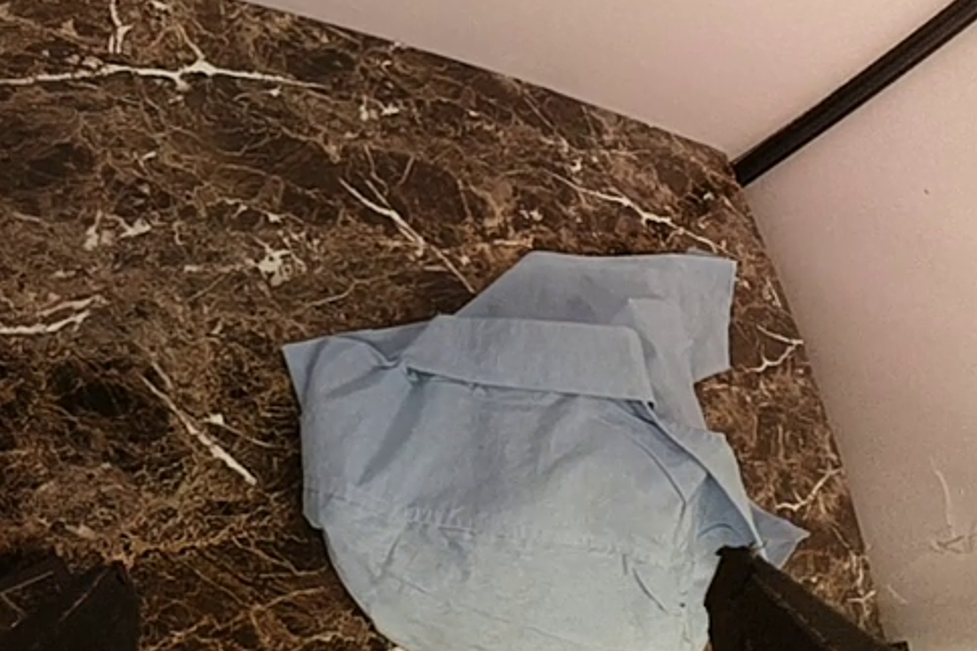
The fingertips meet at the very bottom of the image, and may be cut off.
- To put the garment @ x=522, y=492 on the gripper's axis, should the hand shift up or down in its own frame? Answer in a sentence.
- Move the gripper down.
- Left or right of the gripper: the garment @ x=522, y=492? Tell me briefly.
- The garment? right.
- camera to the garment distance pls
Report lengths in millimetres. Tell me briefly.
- Around 343 mm.
